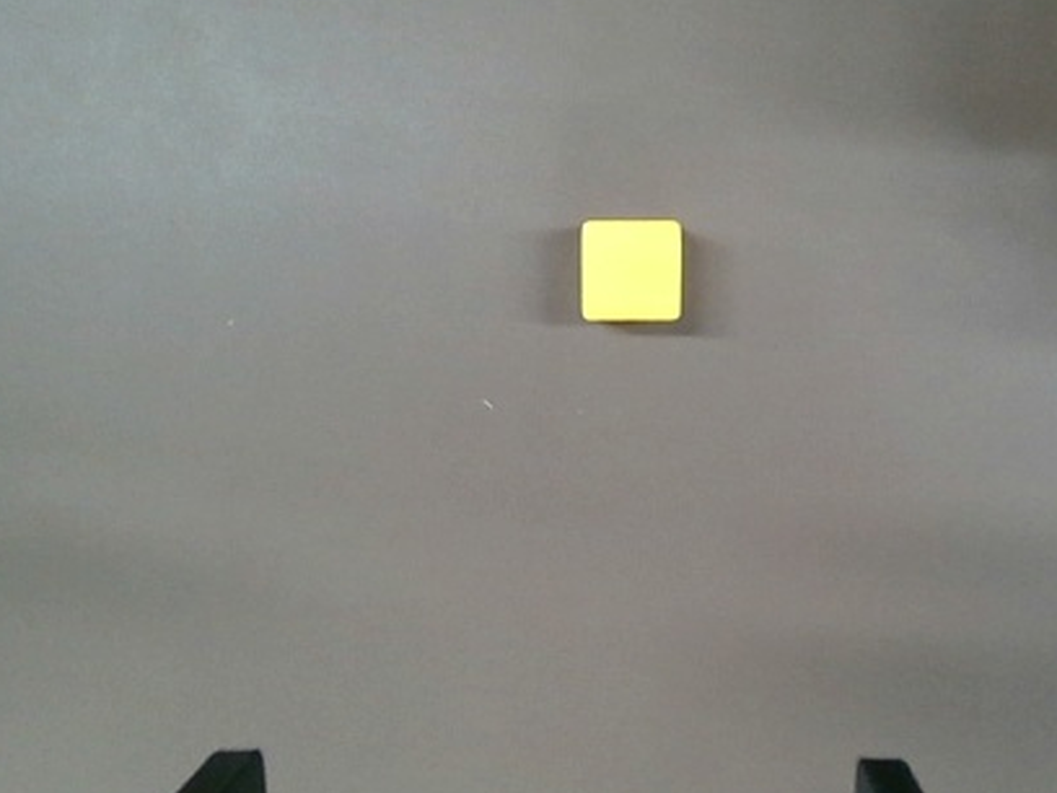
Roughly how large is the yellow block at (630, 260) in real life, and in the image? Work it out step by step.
Physical size ~ 4.9 cm
Edges: (630, 221), (630, 320)
Apparent size = 320 - 221 = 99 px
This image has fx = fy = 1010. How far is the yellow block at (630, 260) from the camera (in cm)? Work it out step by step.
Distance = focal length * physical size / apparent size = 1010 * 4.9 / 99 = 50.0 cm
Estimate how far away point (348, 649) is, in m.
0.590
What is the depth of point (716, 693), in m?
0.592
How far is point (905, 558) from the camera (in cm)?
57.8
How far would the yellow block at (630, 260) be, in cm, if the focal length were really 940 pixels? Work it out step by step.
Distance = focal length * physical size / apparent size = 940 * 4.9 / 99 = 46.5 cm
